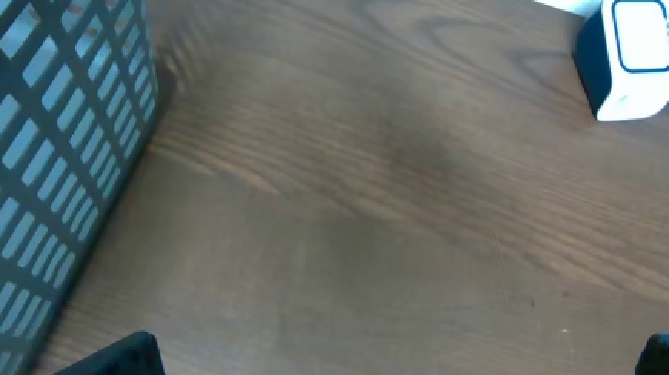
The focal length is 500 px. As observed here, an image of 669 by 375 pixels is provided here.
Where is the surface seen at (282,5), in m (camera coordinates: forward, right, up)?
(0.561, -0.056, 0.202)

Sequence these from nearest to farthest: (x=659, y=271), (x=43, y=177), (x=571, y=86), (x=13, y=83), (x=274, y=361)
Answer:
(x=13, y=83), (x=43, y=177), (x=274, y=361), (x=659, y=271), (x=571, y=86)

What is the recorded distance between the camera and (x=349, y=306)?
1.435ft

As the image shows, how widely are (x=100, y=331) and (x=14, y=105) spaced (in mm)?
223

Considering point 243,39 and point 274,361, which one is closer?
point 274,361

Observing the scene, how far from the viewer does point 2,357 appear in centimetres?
33.4

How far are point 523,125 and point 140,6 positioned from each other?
0.38m

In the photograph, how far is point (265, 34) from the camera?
54.4cm

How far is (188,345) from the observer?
416mm

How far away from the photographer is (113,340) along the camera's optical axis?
0.41 m

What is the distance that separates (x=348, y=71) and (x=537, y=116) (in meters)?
0.21

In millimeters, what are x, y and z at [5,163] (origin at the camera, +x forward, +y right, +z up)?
(265, -160, 12)

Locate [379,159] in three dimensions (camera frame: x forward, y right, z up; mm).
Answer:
(497, 46, 28)

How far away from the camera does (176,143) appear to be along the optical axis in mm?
486

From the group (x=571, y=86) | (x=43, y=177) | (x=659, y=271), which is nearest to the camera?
(x=43, y=177)

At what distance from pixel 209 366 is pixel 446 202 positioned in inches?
10.05

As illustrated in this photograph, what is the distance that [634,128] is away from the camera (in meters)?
0.54

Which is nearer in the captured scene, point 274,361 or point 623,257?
point 274,361

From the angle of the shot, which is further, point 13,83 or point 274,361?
point 274,361

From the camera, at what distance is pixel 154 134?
19.18 inches

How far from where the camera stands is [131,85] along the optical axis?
1.256 feet

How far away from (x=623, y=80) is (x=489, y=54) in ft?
0.49

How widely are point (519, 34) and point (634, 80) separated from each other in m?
0.15
